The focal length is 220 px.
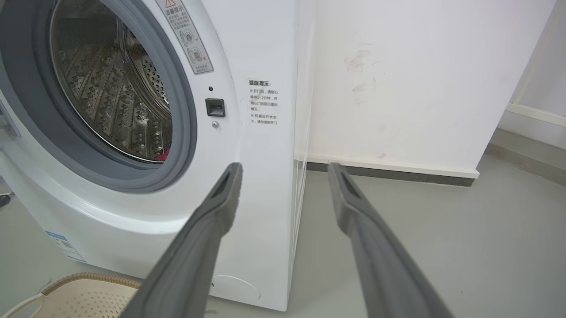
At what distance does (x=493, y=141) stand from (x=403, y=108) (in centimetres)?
73.7

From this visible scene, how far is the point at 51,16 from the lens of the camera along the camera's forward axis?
1.083 feet

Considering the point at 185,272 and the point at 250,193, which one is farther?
the point at 250,193

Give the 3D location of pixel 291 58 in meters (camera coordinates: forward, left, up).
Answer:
(0.204, -0.010, 0.093)

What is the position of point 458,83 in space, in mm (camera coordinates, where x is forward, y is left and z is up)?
(706, -592, 243)

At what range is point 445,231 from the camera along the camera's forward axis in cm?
68.5

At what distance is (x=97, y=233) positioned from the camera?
1.477 feet

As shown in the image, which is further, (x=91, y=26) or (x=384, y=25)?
(x=384, y=25)

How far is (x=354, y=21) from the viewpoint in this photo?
0.685 metres

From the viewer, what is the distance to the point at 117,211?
42.2 cm

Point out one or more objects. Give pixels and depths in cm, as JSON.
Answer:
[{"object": "warning sticker", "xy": [184, 35], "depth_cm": 22.9}, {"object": "scuffed white wall", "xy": [397, 88], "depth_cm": 75.2}]

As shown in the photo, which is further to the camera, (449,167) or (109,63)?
(449,167)

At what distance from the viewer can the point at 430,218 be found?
734mm

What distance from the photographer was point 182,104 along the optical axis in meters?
0.267

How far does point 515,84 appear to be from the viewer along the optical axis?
0.668 meters

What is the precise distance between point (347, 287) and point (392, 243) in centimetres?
58.1

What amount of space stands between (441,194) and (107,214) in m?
1.061
